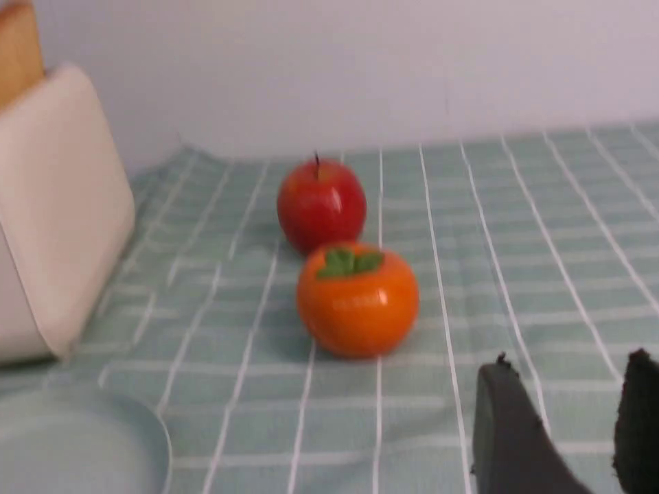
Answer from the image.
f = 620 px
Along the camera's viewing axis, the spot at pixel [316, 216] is 52.3 cm out.
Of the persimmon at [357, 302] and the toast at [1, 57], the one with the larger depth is the toast.
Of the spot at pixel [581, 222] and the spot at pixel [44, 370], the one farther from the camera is the spot at pixel [581, 222].
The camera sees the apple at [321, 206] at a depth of 52.1 cm.
